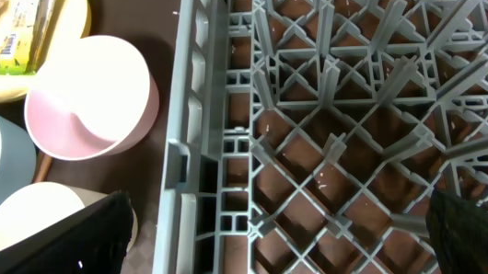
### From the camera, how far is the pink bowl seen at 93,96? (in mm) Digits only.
311

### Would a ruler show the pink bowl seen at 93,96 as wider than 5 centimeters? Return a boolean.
True

